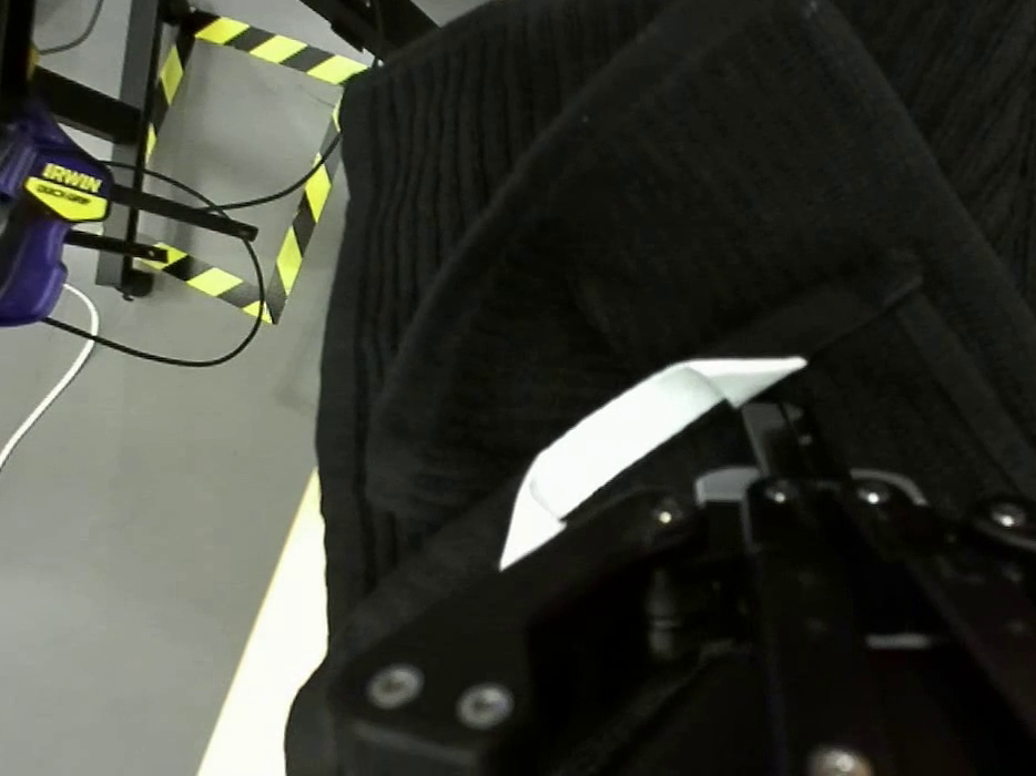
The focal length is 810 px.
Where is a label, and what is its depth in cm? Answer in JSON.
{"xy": [628, 432], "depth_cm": 17.2}
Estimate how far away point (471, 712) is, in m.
0.086
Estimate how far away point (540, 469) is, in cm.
17.1
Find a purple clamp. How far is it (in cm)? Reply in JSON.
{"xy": [30, 222], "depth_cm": 48.8}
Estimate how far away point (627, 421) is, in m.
0.172
